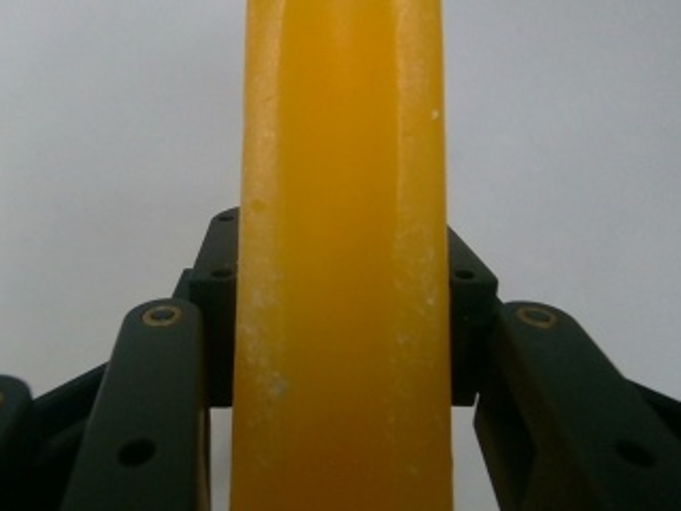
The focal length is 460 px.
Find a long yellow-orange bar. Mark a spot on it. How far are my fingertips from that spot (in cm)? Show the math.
Where the fingertips would meet: at (335, 264), depth ≈ 11.2 cm
Long yellow-orange bar: at (341, 377), depth ≈ 7.0 cm
Ahead = object depth − fingertip depth = 7.0 − 11.2 = -4.2 cm
Right of the fingertips ≈ -0.3 cm
Down from the fingertips ≈ 1.7 cm
Total distance = √(ahead² + right² + down²) = √((-4.2)² + (-0.3)² + 1.7²) = 4.5 cm
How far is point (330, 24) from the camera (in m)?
0.077
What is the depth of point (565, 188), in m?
0.194
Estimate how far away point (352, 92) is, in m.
0.076
